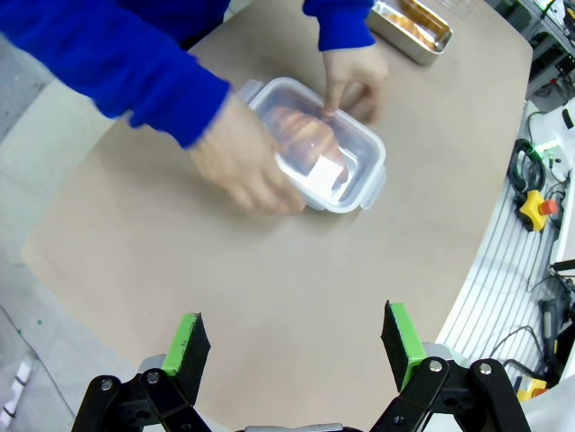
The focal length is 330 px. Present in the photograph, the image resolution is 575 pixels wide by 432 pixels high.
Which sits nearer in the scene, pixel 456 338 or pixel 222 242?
pixel 222 242

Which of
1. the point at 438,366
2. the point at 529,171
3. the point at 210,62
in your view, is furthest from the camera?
the point at 529,171

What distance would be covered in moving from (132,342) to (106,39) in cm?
36.5

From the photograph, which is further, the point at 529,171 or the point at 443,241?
the point at 529,171

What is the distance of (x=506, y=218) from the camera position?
27.35 inches

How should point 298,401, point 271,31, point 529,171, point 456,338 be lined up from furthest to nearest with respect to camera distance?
1. point 529,171
2. point 456,338
3. point 271,31
4. point 298,401

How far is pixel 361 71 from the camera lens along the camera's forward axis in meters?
0.389

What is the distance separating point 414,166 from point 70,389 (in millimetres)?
1534

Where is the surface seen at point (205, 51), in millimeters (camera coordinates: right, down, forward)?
(-137, -283, 486)

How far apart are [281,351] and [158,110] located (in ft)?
1.086

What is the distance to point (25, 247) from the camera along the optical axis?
1.234 feet

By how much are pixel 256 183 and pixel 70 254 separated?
0.287 m

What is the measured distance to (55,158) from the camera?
1.274 meters

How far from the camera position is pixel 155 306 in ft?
1.309

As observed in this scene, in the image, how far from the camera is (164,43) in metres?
0.278

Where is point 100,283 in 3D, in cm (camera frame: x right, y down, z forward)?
(-25.5, 8.4, 39.1)

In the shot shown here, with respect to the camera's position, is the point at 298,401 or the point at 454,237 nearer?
the point at 298,401

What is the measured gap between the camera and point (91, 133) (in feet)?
4.355

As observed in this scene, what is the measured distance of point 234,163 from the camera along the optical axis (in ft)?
1.108

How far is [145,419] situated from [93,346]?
1380mm

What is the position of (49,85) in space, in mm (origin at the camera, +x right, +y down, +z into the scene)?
(-1285, -730, 1329)

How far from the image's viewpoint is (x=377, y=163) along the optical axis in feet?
1.426

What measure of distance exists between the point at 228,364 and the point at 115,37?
1.330ft
